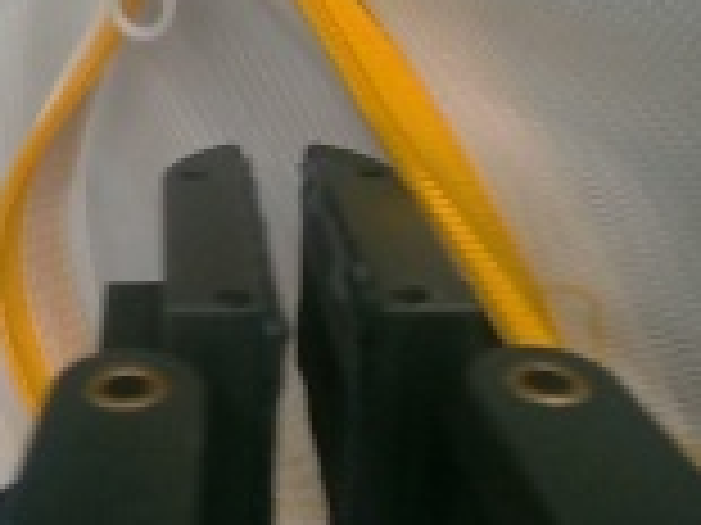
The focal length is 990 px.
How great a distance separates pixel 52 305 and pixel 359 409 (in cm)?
6.5

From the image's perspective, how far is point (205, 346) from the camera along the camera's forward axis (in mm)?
73

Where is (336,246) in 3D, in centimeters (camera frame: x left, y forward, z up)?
(0.1, 8.2, 0.1)

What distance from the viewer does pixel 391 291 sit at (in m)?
0.074

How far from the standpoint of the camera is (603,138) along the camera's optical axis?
9.3 cm

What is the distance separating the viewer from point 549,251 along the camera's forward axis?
98 millimetres

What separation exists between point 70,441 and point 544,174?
54mm

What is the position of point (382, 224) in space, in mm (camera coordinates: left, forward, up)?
(-2, 84, 3)

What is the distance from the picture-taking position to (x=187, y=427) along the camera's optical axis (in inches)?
2.45

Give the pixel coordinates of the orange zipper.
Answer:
[404,147]

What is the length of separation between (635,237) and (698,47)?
18 millimetres

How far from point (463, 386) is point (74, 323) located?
7.3 cm

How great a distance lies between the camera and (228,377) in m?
0.073

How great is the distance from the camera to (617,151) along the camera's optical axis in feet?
0.304

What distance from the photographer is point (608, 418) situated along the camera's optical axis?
0.066 meters
